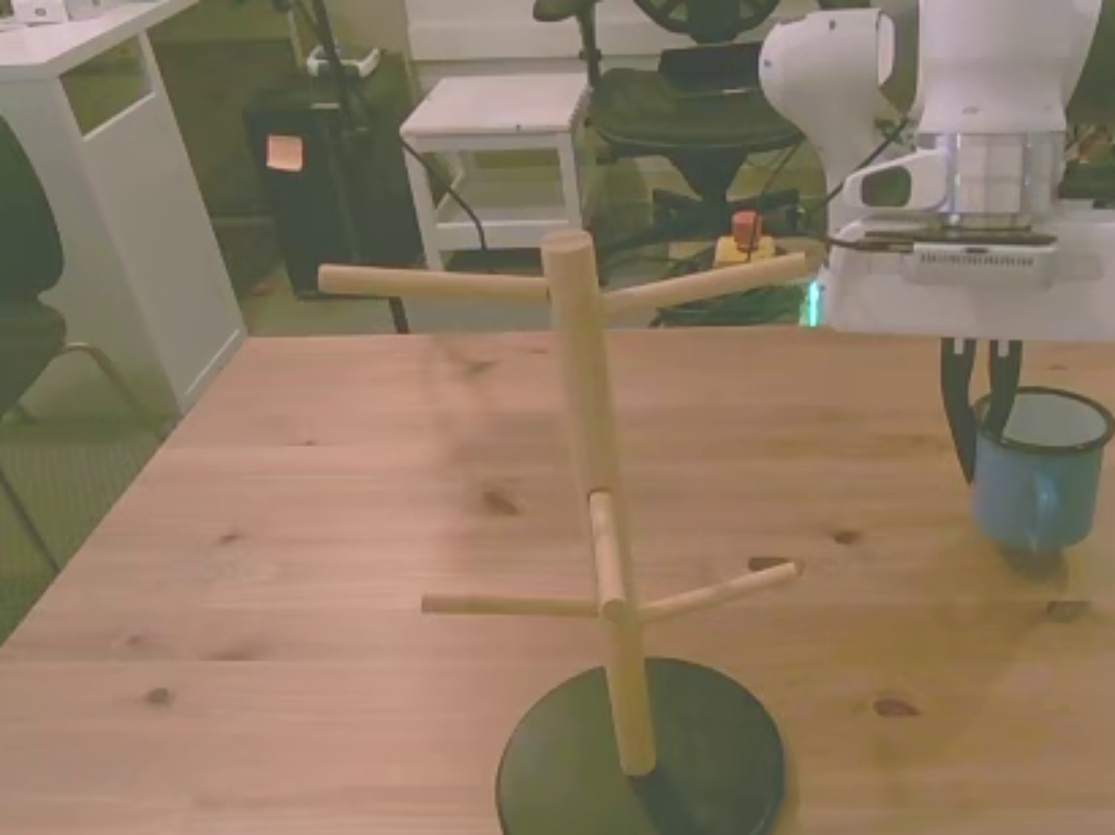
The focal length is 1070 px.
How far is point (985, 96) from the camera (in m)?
0.60
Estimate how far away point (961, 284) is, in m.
0.66
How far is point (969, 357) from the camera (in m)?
0.67
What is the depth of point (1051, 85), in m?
0.60
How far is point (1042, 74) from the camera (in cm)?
59.9
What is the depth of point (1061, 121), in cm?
61.5
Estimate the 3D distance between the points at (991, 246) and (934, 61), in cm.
11.3
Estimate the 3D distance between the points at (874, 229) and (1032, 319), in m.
0.11
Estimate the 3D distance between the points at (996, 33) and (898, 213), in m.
0.11
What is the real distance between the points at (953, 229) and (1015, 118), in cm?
7.4
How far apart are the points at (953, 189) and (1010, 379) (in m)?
0.13
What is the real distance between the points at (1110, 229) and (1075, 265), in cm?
2.8
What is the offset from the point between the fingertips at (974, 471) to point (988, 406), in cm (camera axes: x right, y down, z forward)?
0.3, -4.3, -2.5
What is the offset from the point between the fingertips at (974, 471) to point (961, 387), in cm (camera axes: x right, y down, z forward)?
-1.4, -5.5, -2.3
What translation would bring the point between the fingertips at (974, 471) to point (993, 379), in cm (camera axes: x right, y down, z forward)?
0.5, -6.0, -3.1
